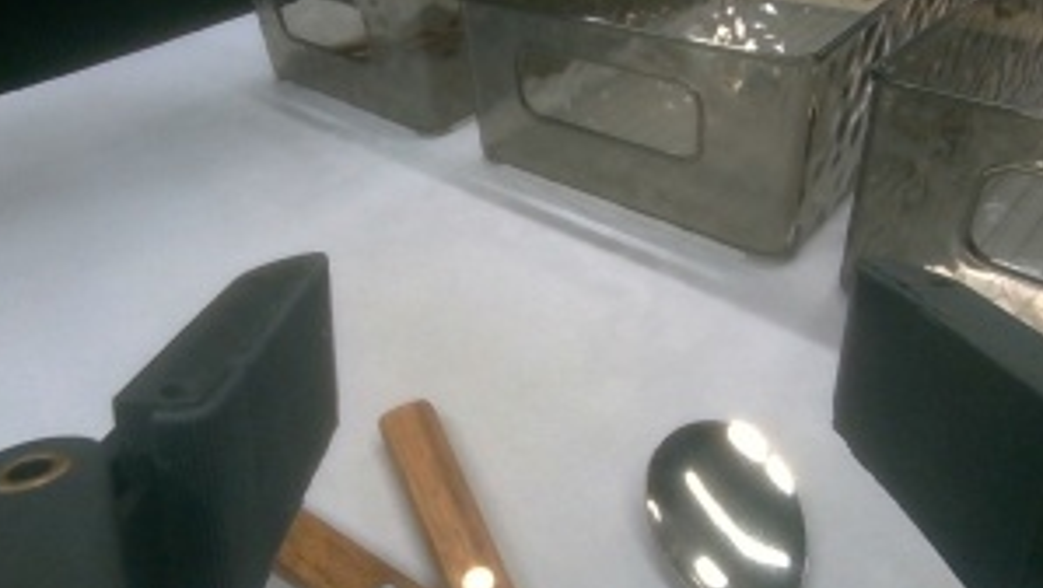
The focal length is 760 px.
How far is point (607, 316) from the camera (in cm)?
25.7
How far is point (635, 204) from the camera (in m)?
0.299
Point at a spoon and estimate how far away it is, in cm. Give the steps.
Location: (722, 484)
Endpoints: (659, 544), (803, 544)
Size in the image = 803 - 659 = 144 px
Real size ≈ 3.3 cm
Depth = focal length × real size / size in the image = 760 × 3.3 / 144 = 17.4 cm
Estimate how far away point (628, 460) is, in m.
0.208
